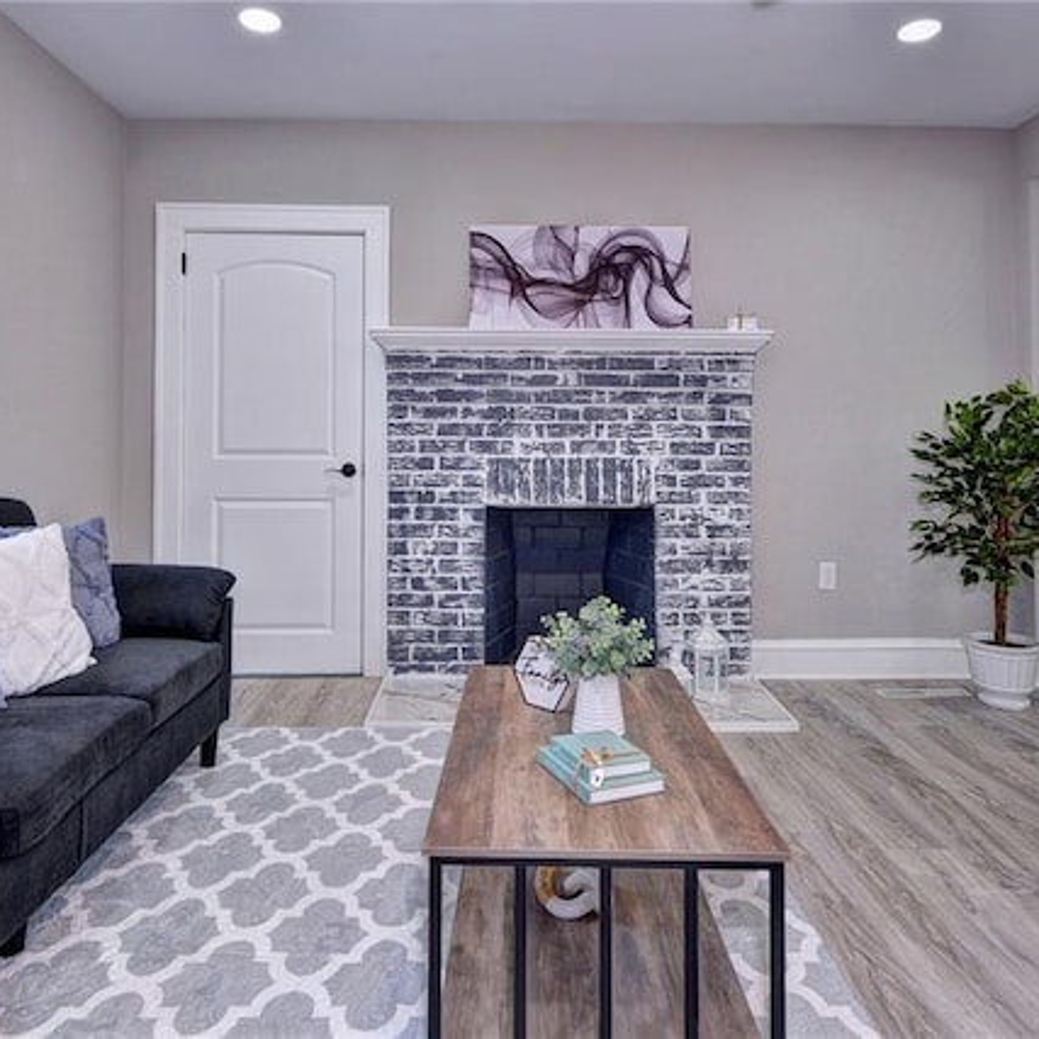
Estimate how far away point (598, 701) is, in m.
1.696
